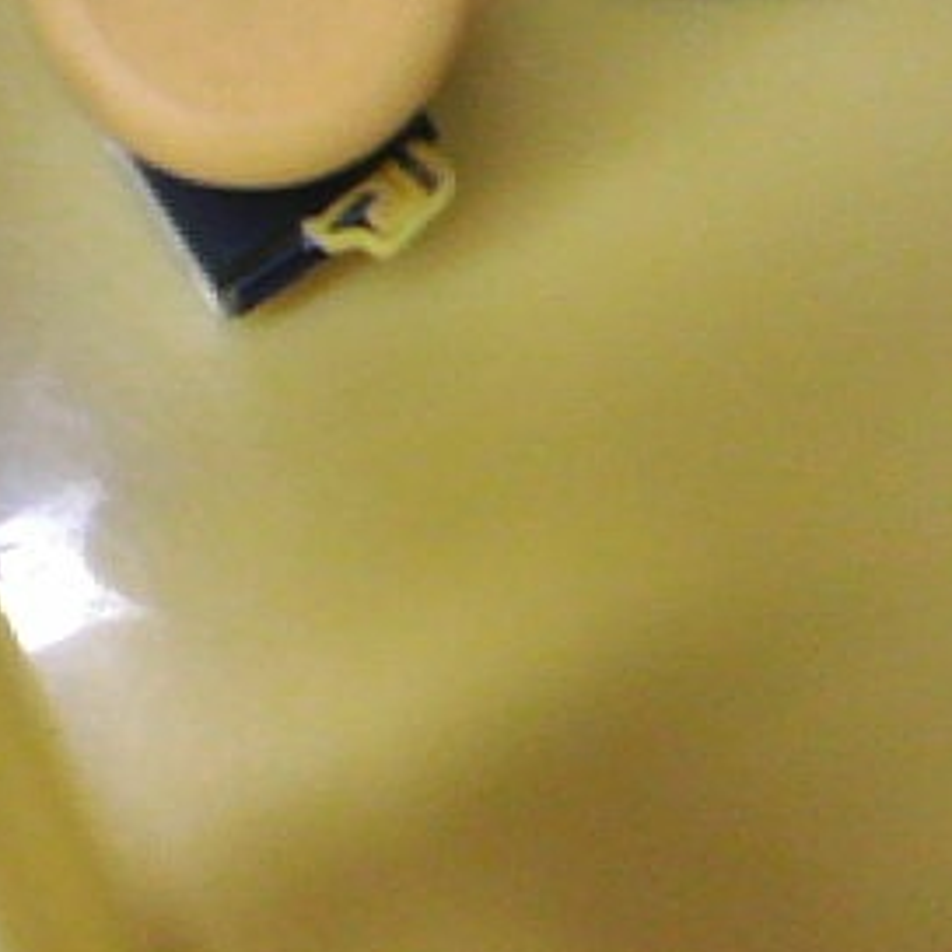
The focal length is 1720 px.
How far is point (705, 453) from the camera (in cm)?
22.5
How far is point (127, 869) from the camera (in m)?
0.22
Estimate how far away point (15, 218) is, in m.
0.22
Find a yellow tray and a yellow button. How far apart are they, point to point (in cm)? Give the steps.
Yellow tray: at (873, 547), depth ~ 22.7 cm
Yellow button: at (250, 15), depth ~ 14.4 cm
Difference across the image ~ 8.6 cm
Depth difference = 22.7 - 14.4 = 8.3 cm
Distance = sqrt(difference across the image**2 + depth difference**2) = sqrt(8.6**2 + 8.3**2) = 12.0 cm
